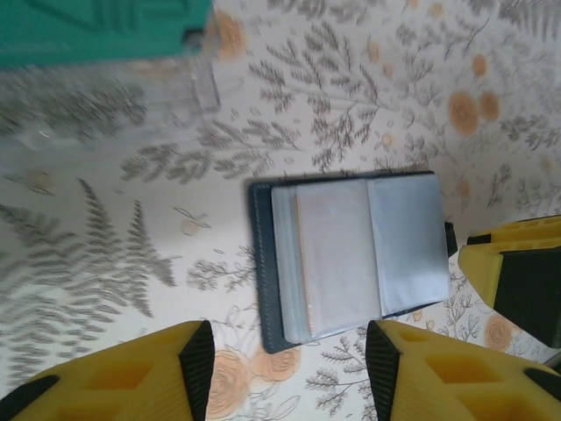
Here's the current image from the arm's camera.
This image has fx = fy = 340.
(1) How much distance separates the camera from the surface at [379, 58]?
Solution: 25.9 cm.
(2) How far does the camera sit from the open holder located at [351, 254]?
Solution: 22.5 cm.
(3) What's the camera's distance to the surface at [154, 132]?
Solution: 18.4 cm.
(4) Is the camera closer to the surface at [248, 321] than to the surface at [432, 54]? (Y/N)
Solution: Y.
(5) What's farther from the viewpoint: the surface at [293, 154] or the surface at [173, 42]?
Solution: The surface at [293, 154].
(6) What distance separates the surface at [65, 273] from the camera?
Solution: 16.3 cm.
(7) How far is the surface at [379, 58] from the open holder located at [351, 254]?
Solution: 15.2 cm.
